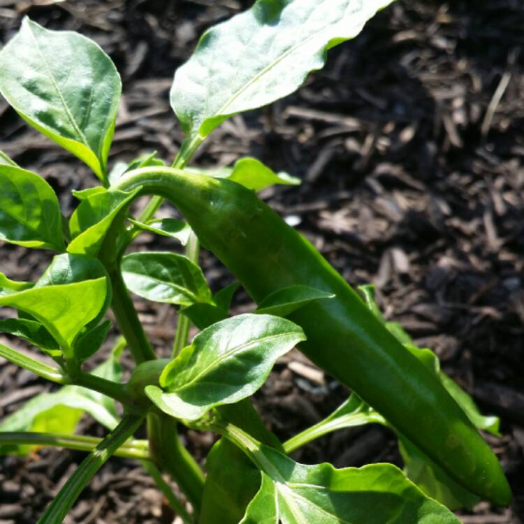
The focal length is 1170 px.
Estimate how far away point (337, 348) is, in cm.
32.5
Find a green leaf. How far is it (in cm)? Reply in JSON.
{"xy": [223, 365], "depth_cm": 29.0}
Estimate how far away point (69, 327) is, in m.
0.29
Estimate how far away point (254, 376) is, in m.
0.29
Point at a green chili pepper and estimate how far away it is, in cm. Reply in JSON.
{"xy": [331, 321], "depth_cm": 32.4}
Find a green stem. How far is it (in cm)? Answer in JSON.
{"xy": [181, 316], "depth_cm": 36.0}
